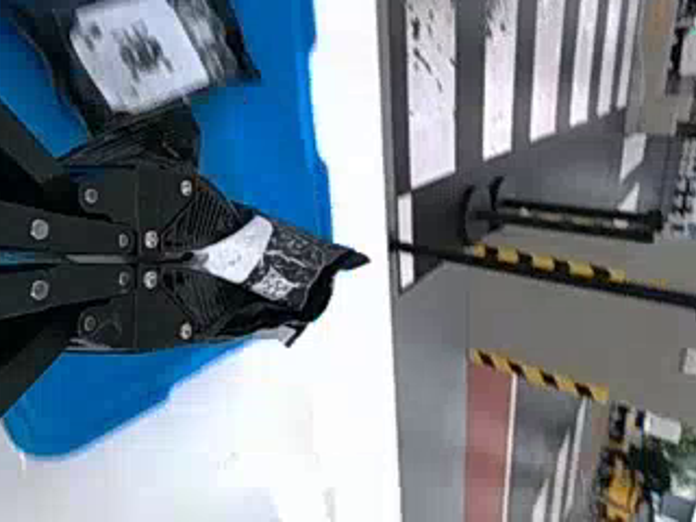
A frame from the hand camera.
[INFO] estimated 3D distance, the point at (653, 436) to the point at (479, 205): 8.3 m.
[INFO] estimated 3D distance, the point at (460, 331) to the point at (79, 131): 2.5 m.
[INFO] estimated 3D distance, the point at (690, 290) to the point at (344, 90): 2.1 m.
